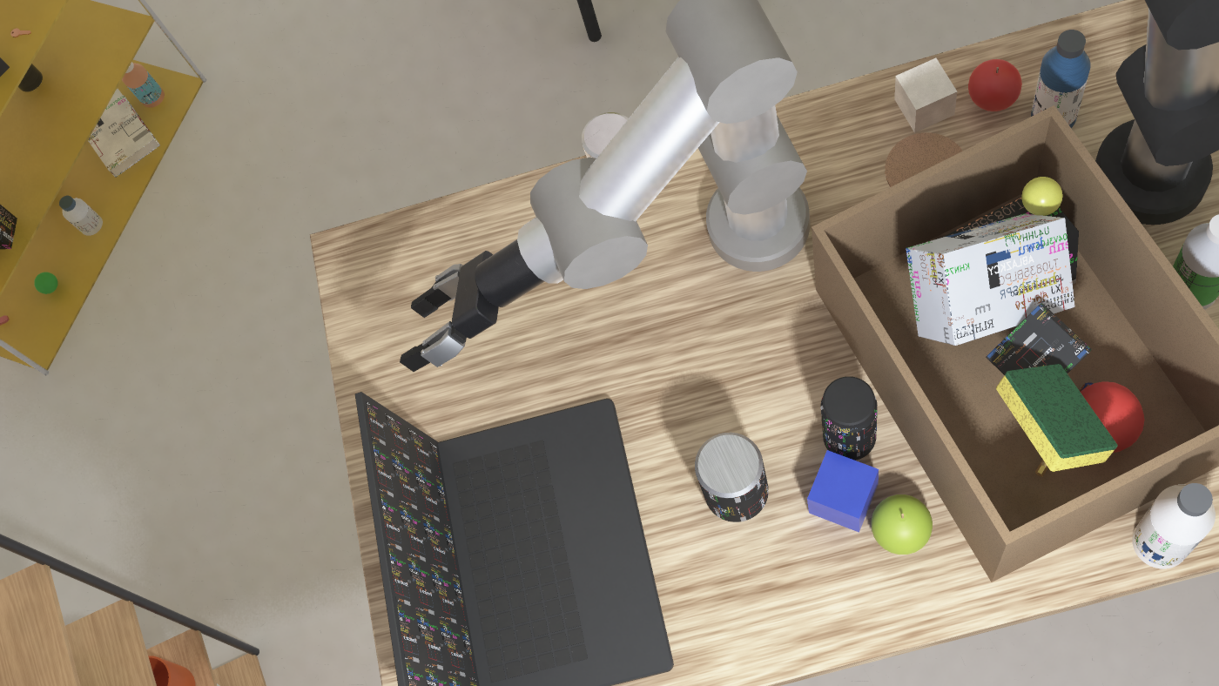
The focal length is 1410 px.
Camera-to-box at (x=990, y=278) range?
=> It's 1.48 m away.
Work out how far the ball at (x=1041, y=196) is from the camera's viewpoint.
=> It's roughly 1.52 m from the lens.
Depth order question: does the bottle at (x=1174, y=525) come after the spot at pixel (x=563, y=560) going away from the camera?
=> no
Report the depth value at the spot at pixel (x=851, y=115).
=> Somewhere near 1.78 m.
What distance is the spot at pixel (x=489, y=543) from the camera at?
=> The spot at pixel (x=489, y=543) sits about 1.63 m away.
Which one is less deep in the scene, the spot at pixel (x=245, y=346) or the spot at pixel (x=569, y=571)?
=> Should be the spot at pixel (x=569, y=571).
